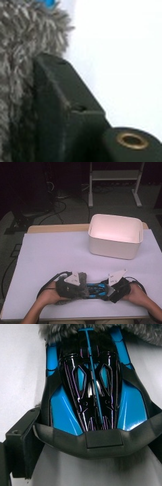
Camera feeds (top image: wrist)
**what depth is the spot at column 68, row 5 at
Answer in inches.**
Around 6.5 inches.

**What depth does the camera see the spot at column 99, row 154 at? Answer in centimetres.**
Around 7.3 centimetres.

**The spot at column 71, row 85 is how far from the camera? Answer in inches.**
Around 3.4 inches.

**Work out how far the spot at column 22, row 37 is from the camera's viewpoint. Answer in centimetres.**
Around 9.9 centimetres.

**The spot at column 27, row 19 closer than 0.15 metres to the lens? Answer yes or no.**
Yes.

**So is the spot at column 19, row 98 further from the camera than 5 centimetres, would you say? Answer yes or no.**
Yes.

